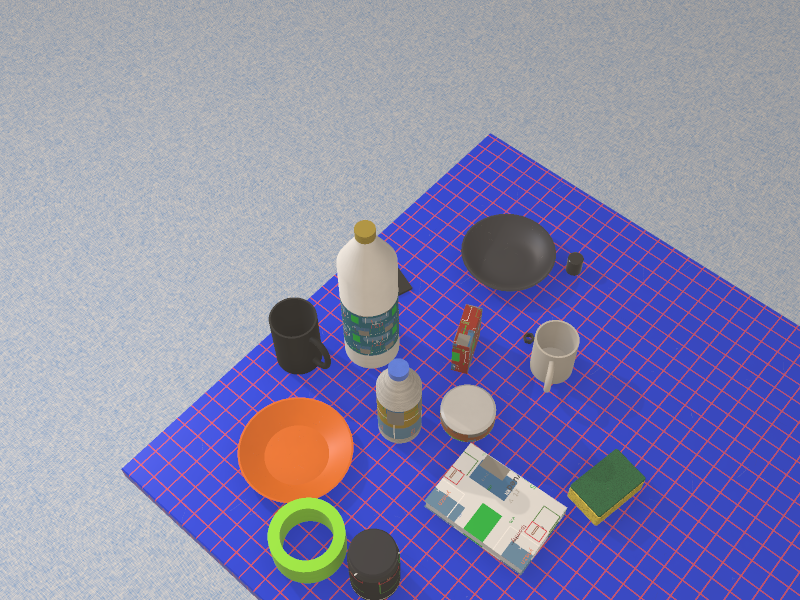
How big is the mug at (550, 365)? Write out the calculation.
True size ≈ 11.6 cm
Opposite edges: (544, 391), (561, 321)
Size in the image = √((561 - 544)² + (391 - 321)²) = 72 px
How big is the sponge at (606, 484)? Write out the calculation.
True size ≈ 10.2 cm
Opposite edges: (579, 508), (632, 464)
Size in the image = √((632 - 579)² + (508 - 464)²) = 69 px
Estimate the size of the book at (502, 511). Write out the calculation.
True size ≈ 17.1 cm
Opposite edges: (447, 472), (544, 541)
Size in the image = √((544 - 447)² + (541 - 472)²) = 119 px
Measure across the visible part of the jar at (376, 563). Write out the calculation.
True size ≈ 6.7 cm
Opposite edges: (348, 565), (399, 562)
Size in the image = √((399 - 348)² + (565 - 562)²) = 51 px
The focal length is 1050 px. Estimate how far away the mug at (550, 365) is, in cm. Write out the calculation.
Depth = focal length · true size / size in the image = 1050 · 11.6 / 72 = 169.2 cm
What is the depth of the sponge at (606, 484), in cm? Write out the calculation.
Depth = focal length · true size / size in the image = 1050 · 10.2 / 69 = 155.2 cm
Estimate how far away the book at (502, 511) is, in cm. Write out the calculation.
Depth = focal length · true size / size in the image = 1050 · 17.1 / 119 = 150.9 cm
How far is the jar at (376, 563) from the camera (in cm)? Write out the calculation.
Depth = focal length · true size / size in the image = 1050 · 6.7 / 51 = 137.9 cm
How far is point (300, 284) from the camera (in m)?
2.736
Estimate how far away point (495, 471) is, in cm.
154.7
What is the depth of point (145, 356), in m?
2.621
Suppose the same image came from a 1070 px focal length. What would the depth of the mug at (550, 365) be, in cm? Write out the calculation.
Depth = focal length · true size / size in the image = 1070 · 11.6 / 72 = 172.4 cm
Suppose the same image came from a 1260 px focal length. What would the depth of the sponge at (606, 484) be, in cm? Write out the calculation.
Depth = focal length · true size / size in the image = 1260 · 10.2 / 69 = 186.3 cm
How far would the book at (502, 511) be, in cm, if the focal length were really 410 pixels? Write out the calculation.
Depth = focal length · true size / size in the image = 410 · 17.1 / 119 = 58.9 cm
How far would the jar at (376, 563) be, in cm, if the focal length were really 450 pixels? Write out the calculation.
Depth = focal length · true size / size in the image = 450 · 6.7 / 51 = 59.1 cm
